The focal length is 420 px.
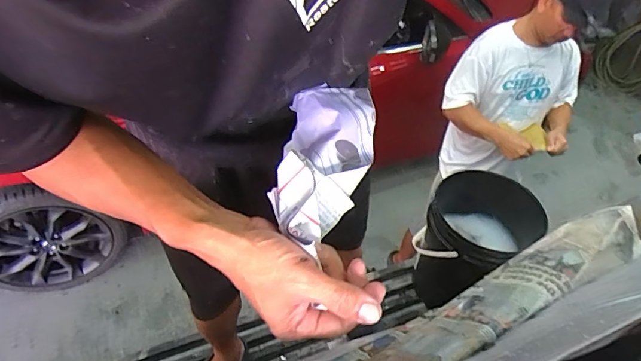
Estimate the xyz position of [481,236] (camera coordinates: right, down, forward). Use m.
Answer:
(0.502, 0.174, 1.298)

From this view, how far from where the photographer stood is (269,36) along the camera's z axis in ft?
0.972

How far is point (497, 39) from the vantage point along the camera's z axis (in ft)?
4.912

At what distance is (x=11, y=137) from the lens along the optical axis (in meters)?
0.321

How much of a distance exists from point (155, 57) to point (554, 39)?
157.7 cm

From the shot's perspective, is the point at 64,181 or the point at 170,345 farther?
the point at 170,345

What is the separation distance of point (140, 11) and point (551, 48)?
1.638 m

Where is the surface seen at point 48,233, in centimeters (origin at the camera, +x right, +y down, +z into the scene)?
(-118.6, 23.1, 181.5)

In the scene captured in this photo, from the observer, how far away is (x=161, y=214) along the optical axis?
35.1cm

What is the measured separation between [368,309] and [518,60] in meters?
1.434

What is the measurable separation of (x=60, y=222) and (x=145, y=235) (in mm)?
532

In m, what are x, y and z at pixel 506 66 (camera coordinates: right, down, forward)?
(0.668, -0.409, 1.495)

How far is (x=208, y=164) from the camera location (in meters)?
0.569

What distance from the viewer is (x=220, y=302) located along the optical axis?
0.747 metres

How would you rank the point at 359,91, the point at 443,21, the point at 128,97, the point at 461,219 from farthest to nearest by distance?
1. the point at 443,21
2. the point at 461,219
3. the point at 359,91
4. the point at 128,97

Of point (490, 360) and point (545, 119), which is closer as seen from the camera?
point (490, 360)

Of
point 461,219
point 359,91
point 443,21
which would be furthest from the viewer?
point 443,21

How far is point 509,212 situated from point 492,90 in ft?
1.684

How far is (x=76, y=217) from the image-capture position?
5.953 ft

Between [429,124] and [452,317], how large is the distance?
192.0cm

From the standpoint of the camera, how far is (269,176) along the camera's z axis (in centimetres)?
62.8

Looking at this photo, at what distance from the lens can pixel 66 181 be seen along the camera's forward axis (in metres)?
0.364
